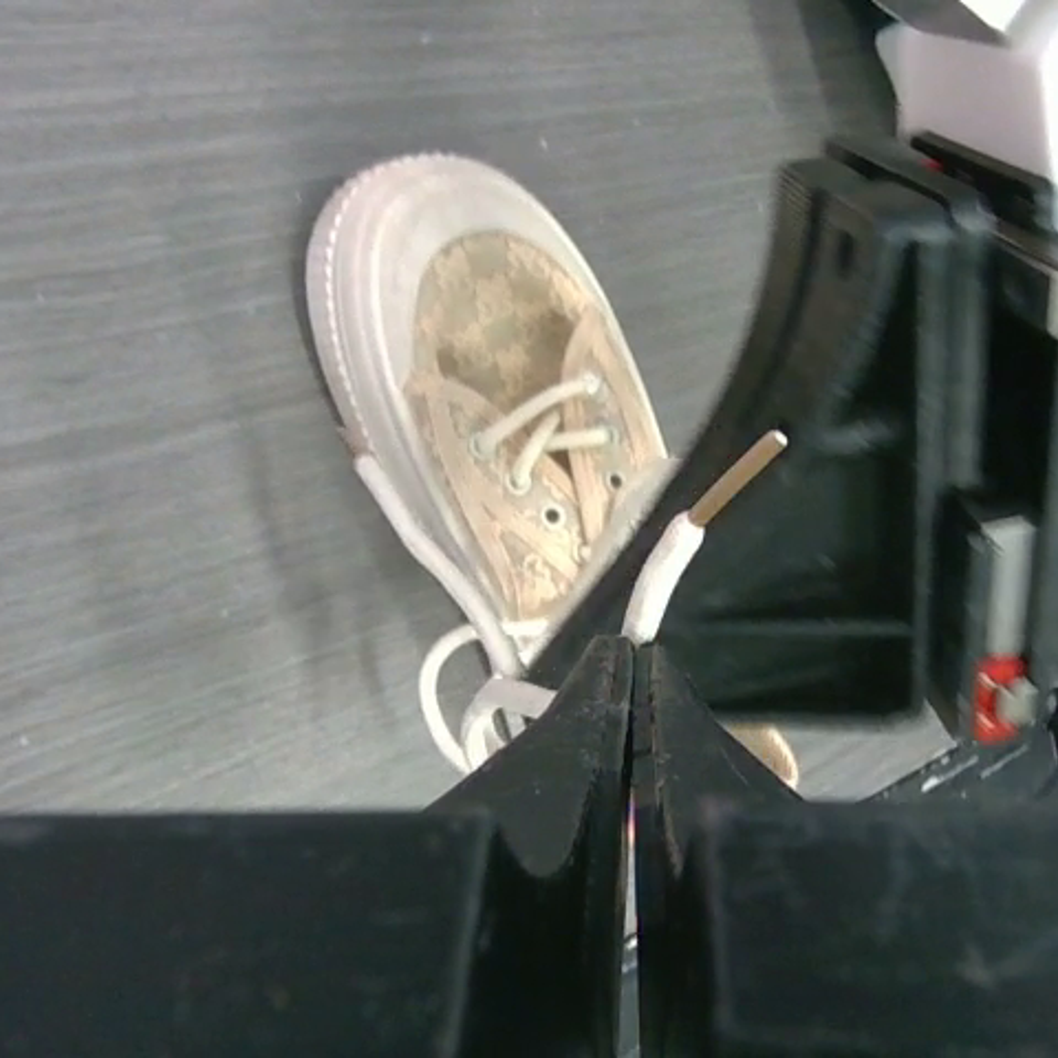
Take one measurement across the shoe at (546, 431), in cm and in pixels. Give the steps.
Physical size ≈ 9.7 cm
Edges: (367, 484), (648, 402)
Size in pixels = √((648 − 367)² + (484 − 402)²) = 293 px
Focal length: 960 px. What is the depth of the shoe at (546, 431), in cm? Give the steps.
Depth = focal length × physical size ÷ size in pixels = 960 × 9.7 ÷ 293 = 31.8 cm
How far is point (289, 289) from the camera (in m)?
0.311
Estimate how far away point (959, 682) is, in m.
0.168
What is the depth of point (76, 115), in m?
0.281
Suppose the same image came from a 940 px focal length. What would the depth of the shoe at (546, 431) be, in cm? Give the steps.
Depth = focal length × physical size ÷ size in pixels = 940 × 9.7 ÷ 293 = 31.1 cm
